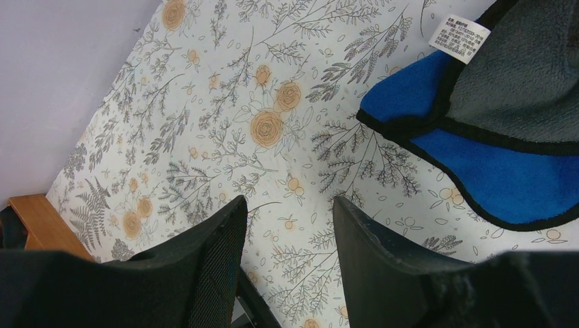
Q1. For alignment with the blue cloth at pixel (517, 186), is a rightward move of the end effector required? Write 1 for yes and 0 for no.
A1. 1

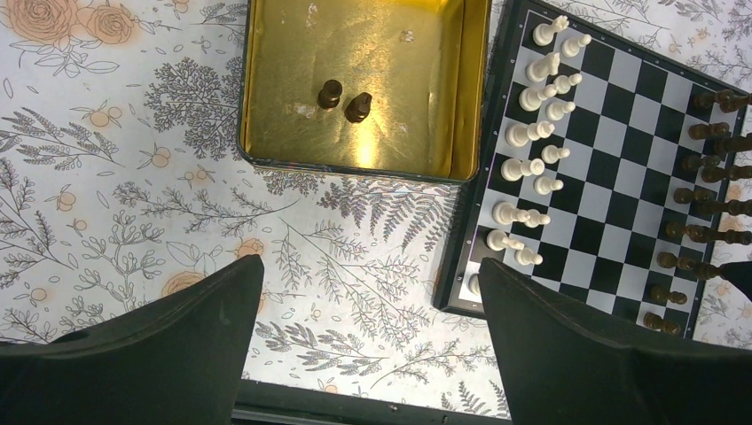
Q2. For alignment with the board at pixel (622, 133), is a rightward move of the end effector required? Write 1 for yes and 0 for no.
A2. 1

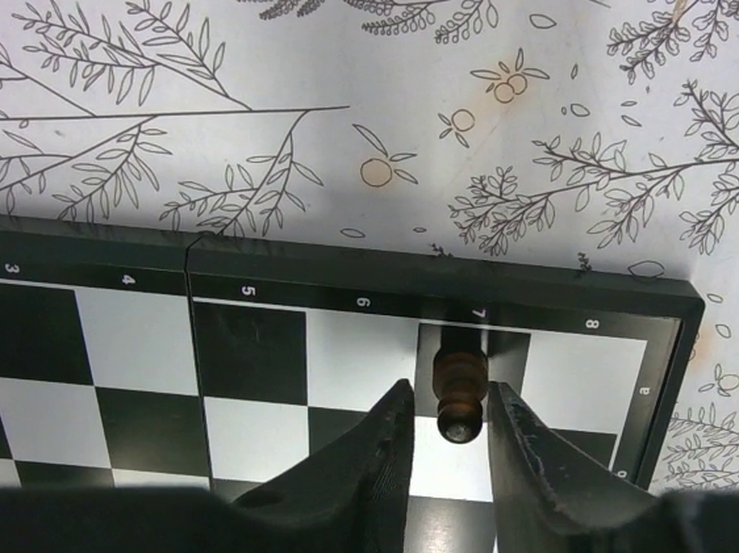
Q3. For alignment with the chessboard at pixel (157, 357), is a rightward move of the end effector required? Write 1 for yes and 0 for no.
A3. 0

